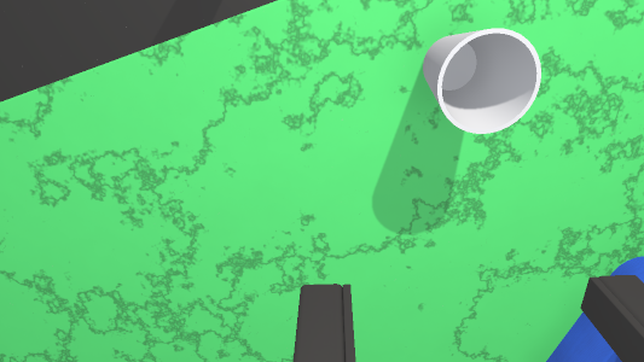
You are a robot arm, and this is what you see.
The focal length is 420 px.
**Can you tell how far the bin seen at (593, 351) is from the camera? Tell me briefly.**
That's 17.2 in.

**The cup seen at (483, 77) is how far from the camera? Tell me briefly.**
13.5 in.

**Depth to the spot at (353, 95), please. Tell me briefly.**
Close to 14.7 in.

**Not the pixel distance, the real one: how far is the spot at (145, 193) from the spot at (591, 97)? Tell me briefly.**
Straight line: 16.7 in.

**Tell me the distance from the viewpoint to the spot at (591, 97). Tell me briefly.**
It's roughly 14.6 in from the lens.

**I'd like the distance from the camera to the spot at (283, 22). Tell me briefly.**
About 13.8 in.

